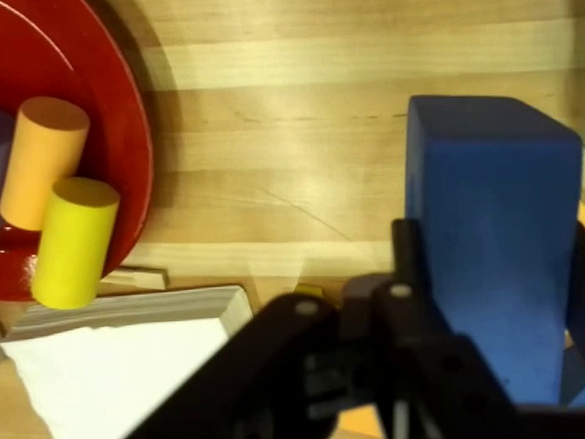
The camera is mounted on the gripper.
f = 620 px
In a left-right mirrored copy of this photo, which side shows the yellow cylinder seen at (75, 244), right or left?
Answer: right
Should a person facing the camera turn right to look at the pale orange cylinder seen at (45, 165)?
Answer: yes
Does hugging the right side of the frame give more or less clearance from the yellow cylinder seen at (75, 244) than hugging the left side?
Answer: more
